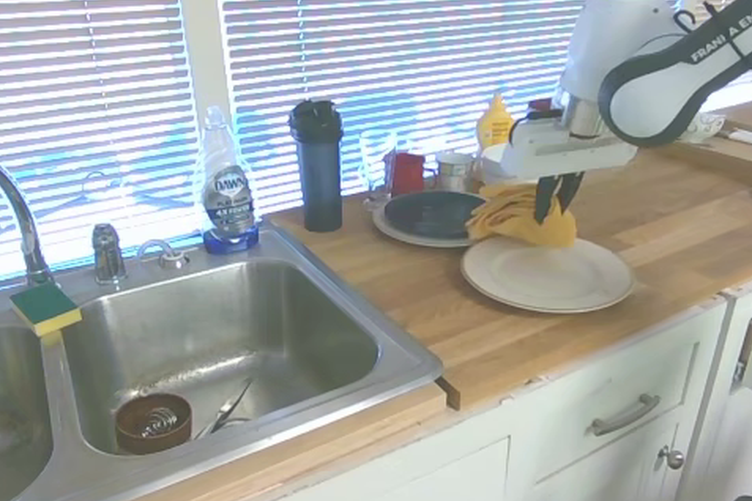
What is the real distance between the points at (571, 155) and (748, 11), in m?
0.30
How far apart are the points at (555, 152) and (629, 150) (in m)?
0.12
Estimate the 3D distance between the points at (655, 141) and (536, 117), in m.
0.17
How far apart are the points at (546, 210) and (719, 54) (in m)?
0.35
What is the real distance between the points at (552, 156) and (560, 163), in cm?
2.0
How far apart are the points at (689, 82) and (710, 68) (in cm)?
2.1
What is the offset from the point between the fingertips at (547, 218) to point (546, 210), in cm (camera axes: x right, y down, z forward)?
-1.1, -1.0, -3.0
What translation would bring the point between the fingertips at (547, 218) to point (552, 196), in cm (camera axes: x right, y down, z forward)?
-0.7, -3.0, -4.6
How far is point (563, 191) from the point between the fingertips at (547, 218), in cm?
5.6
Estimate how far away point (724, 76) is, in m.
0.60
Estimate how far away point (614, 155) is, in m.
0.87
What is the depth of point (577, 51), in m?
0.75
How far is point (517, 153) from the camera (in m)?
0.81
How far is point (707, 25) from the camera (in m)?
0.59
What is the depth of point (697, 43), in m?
0.60
